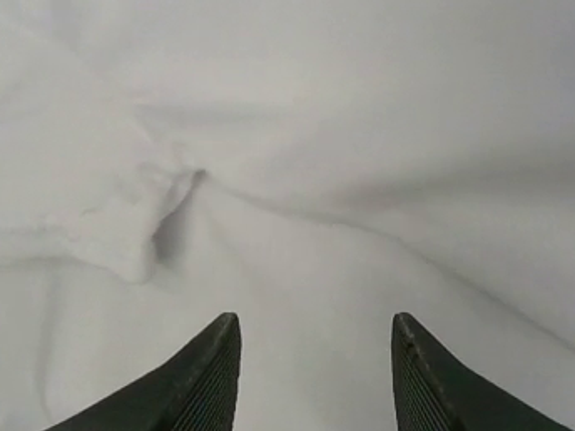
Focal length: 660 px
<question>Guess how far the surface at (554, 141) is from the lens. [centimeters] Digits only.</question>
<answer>18.6</answer>
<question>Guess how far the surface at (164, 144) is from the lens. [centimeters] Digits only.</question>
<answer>26.6</answer>
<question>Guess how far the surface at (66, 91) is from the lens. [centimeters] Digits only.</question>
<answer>29.2</answer>
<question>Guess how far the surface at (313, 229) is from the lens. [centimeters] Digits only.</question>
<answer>23.4</answer>
